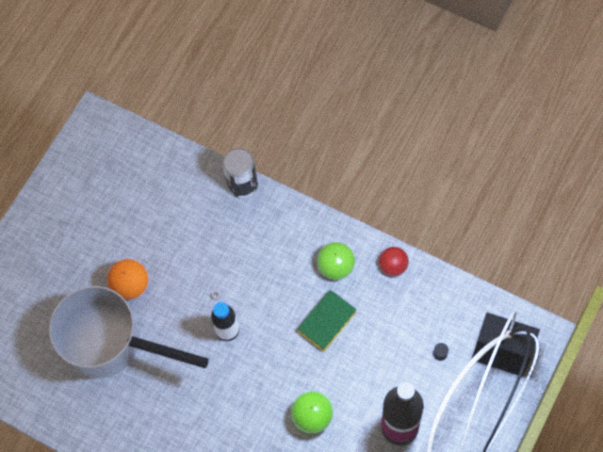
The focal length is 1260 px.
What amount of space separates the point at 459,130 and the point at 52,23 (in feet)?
4.08

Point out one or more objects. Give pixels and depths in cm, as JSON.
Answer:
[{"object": "sponge", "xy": [327, 320], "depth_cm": 258.0}, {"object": "can", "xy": [240, 172], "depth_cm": 260.3}]

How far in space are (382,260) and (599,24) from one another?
56.30 inches

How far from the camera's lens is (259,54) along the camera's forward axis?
366.9 cm

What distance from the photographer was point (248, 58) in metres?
3.67

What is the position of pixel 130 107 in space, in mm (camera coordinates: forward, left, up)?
(3621, 492, 340)

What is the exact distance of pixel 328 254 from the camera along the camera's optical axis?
8.479ft

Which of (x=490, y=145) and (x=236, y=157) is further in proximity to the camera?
(x=490, y=145)

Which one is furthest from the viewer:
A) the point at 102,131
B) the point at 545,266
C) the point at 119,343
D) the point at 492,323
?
the point at 545,266

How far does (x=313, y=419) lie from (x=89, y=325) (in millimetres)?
520

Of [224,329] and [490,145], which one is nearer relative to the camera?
[224,329]

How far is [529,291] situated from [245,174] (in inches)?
43.17

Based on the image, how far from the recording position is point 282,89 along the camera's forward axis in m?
3.62

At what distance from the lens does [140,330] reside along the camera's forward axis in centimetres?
261.4

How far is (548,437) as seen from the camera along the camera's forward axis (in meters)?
3.23

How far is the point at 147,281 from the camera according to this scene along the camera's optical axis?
102.71 inches

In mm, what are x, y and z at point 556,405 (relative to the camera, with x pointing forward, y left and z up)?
(3259, -659, -464)

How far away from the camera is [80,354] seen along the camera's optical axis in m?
2.60
